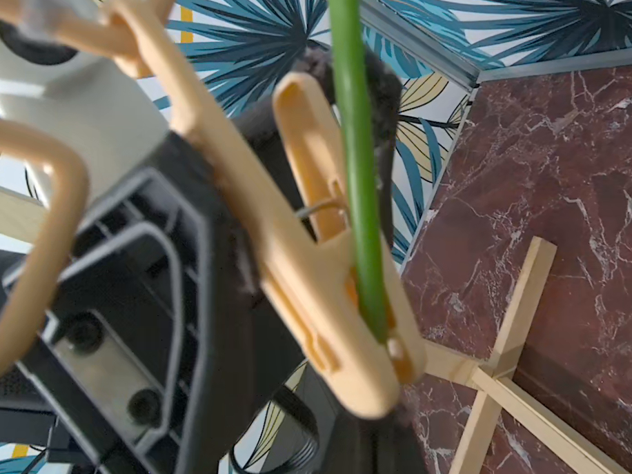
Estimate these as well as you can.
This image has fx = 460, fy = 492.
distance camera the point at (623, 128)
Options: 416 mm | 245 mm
416 mm
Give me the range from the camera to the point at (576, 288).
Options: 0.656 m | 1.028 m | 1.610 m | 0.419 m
0.419 m
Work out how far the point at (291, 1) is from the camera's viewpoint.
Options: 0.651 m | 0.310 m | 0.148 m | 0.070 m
0.651 m
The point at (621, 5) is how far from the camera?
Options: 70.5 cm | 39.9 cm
39.9 cm
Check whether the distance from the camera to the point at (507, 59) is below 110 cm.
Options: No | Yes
Yes
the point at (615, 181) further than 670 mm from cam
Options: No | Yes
No
